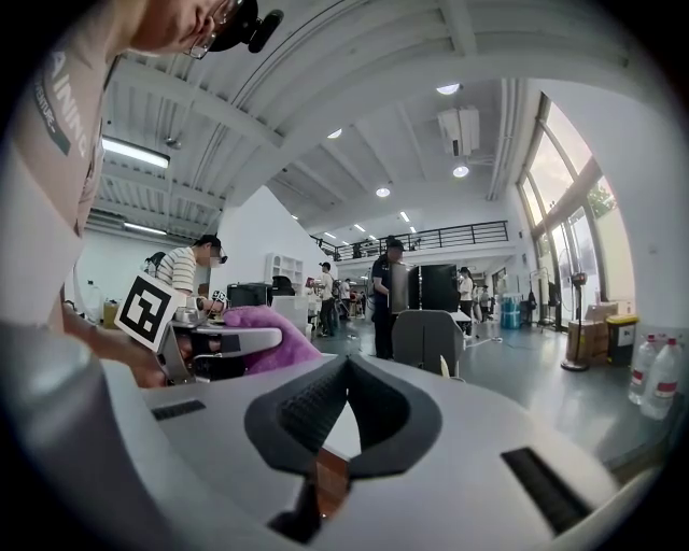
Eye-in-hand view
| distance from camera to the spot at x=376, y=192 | 5.790 m |
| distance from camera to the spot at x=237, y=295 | 2.055 m |
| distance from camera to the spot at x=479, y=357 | 1.848 m |
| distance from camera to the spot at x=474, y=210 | 4.591 m |
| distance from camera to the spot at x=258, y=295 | 2.123 m |
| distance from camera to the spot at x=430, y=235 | 5.520 m |
